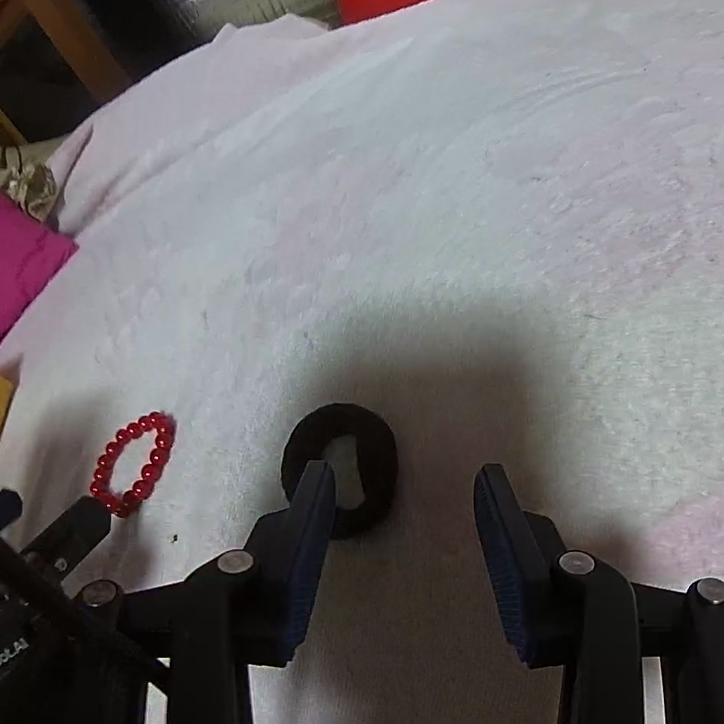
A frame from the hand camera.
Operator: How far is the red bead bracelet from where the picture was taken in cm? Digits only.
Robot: 21.5
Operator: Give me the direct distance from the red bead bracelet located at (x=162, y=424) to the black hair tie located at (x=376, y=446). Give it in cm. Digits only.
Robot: 13.0
